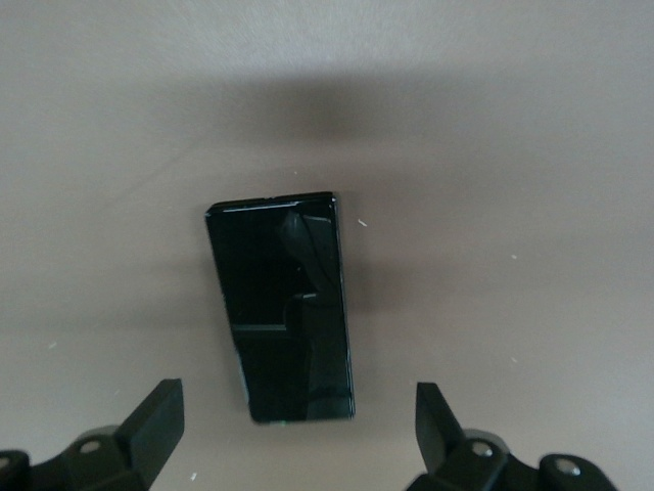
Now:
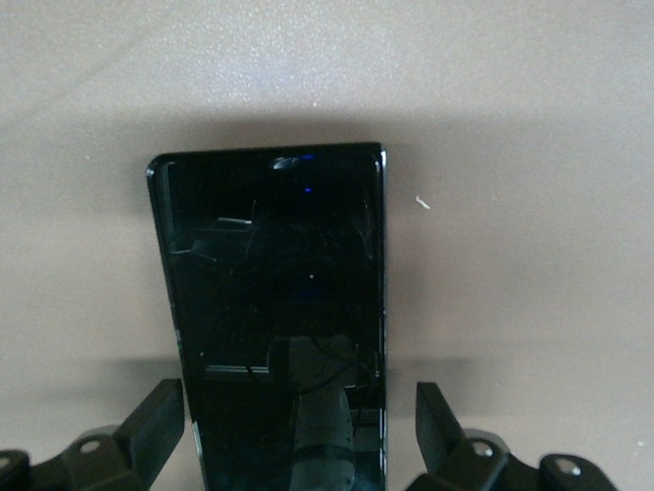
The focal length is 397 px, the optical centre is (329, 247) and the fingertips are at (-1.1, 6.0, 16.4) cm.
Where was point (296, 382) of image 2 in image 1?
[308, 335]
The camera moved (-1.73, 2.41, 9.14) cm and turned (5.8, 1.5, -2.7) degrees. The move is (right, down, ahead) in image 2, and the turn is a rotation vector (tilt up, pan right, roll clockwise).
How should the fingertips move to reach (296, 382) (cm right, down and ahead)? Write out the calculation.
In image 1: (308, 335)
Lens distortion: small
Corrected for the turn = (308, 335) rotated by (-5.8, -1.5, 2.7) degrees = (292, 377)
Disparity in y = 377 - 382 = -5 px, too small to triangulate
Estimated depth ≈ 13.4 cm
Right of the camera = (x - centre x) · depth / focal length = (296 - 329) · 13.4 / 397 = -1.1 cm
Down from the camera = (y - centre y) · depth / focal length = (382 - 247) · 13.4 / 397 = 4.6 cm
Offset = (right, down, depth) - fingertips = (-1.1, 4.6, 13.4) - (-1.1, 6.0, 16.4) = (0.0, -1.4, -3.0) cm
Between the fingers? maybe
